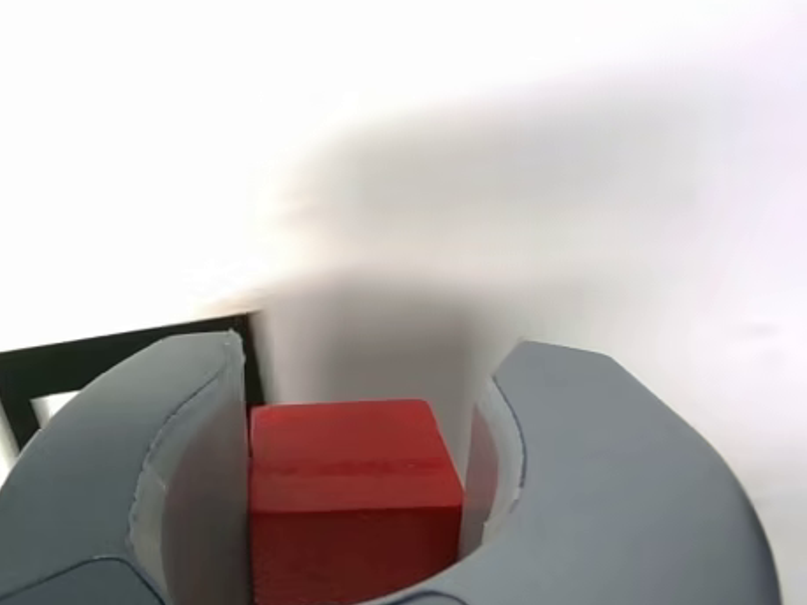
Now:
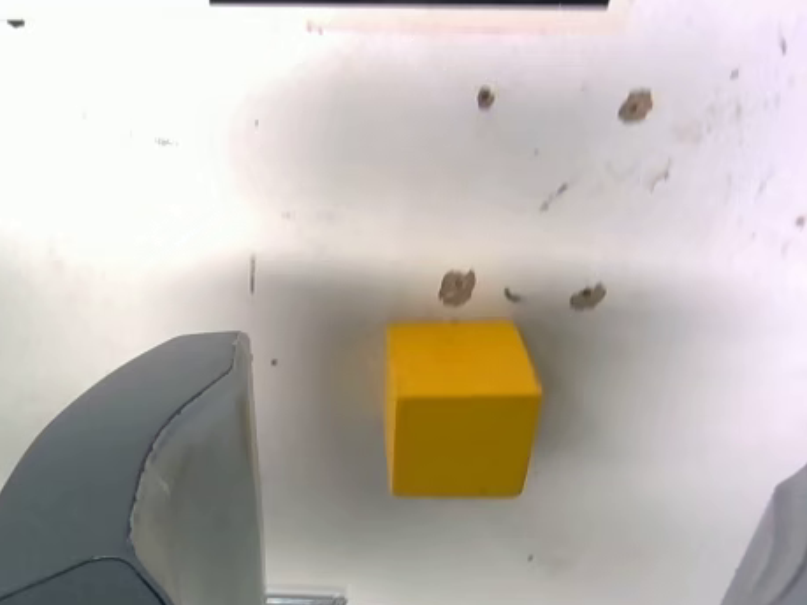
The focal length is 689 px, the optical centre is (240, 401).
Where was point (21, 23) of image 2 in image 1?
out of view
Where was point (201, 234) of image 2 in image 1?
out of view
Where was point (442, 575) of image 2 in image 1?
out of view
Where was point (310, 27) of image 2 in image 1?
hidden
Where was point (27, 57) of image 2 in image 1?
out of view
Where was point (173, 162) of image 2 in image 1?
out of view
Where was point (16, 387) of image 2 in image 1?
out of view
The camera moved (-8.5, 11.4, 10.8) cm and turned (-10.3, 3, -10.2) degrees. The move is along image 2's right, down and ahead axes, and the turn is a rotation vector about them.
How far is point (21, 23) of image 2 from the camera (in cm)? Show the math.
Same point in image 1: out of view, so can't triangulate
Depth by eye ≈ 18.2 cm
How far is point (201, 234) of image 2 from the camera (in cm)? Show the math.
Same point in image 1: out of view, so can't triangulate
Depth by eye ≈ 21.2 cm
